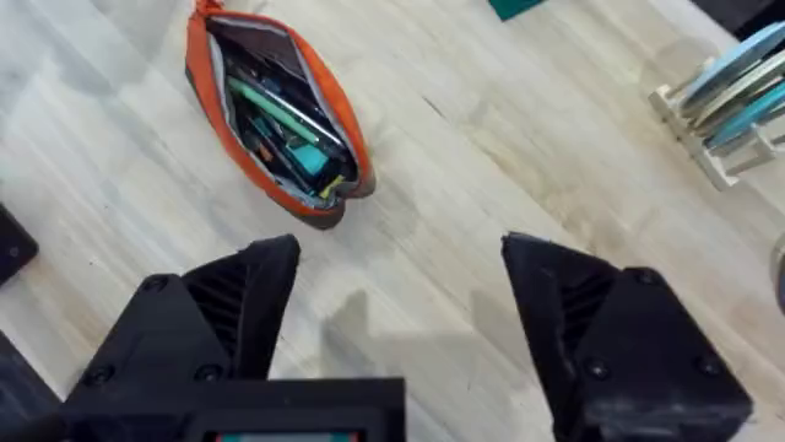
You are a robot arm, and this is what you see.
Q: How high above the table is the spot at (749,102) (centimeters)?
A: 8.7
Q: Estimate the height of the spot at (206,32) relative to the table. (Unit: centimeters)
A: 9.1
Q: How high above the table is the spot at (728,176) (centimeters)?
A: 1.6
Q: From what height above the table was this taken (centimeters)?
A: 44.3
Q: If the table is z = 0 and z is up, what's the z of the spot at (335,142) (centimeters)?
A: 5.0
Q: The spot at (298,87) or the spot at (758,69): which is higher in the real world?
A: spot at (758,69)
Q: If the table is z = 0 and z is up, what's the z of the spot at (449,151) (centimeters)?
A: 0.0
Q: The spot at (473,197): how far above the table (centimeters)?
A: 0.0
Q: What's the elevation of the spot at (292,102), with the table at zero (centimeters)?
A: 4.3
